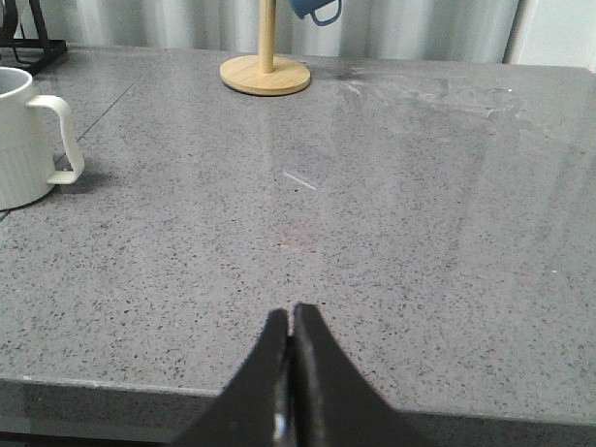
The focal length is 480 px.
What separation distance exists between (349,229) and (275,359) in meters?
0.312

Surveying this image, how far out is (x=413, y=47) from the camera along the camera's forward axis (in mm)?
810

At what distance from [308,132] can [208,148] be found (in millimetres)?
118

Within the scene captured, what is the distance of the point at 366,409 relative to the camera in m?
0.072

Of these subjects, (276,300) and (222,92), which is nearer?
(276,300)

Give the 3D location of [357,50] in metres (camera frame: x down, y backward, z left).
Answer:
(-0.295, -0.814, -0.101)

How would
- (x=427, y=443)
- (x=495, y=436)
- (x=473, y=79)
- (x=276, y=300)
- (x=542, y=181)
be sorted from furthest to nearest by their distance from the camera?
1. (x=473, y=79)
2. (x=542, y=181)
3. (x=276, y=300)
4. (x=495, y=436)
5. (x=427, y=443)

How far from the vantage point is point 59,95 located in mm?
603

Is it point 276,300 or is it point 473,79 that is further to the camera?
point 473,79

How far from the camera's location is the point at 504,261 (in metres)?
0.371

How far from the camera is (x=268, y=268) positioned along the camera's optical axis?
1.157 ft

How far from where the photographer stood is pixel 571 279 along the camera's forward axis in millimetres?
357

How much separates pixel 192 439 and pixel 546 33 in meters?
0.859

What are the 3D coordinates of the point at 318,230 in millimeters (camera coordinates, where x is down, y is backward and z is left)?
(6, -394, -17)

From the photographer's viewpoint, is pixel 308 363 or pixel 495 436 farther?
pixel 495 436

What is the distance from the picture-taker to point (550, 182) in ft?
1.548

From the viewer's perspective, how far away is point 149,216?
400 millimetres

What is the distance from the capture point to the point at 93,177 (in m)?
0.446

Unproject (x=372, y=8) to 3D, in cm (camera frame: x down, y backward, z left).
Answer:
(-34.9, -77.4, -12.1)

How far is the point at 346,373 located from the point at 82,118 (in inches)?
21.83

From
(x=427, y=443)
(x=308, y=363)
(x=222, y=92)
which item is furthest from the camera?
(x=222, y=92)

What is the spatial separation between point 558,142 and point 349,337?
0.396 metres

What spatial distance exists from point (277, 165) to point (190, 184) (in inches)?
3.56
